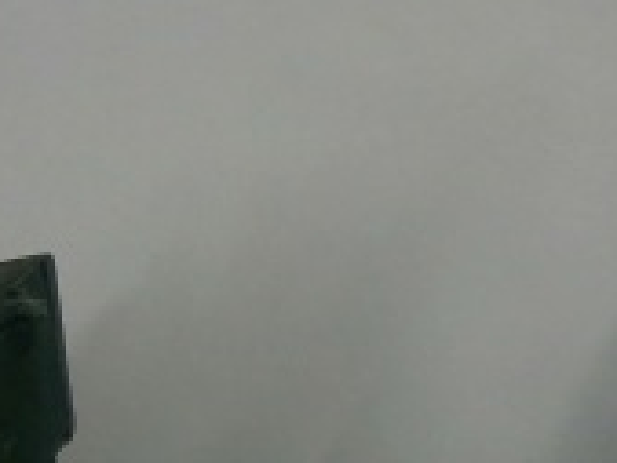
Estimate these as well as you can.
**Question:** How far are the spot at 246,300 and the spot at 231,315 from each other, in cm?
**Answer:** 0.4 cm

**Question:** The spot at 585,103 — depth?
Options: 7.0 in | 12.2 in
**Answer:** 7.0 in

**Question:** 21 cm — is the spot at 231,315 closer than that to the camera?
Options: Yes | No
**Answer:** Yes

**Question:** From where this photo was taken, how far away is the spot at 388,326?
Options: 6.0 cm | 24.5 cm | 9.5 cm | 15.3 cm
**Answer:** 15.3 cm

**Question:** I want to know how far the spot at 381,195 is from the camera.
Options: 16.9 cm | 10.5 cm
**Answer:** 16.9 cm

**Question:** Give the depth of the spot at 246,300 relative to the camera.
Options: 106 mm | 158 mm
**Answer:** 158 mm

